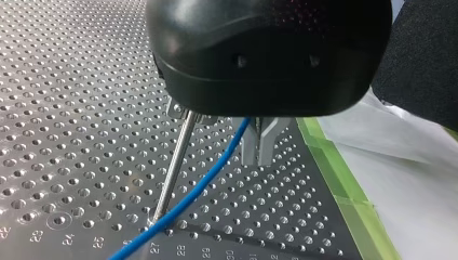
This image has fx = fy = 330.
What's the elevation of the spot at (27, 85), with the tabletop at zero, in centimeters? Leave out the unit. 0.0
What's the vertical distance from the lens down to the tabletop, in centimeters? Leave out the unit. 21.6
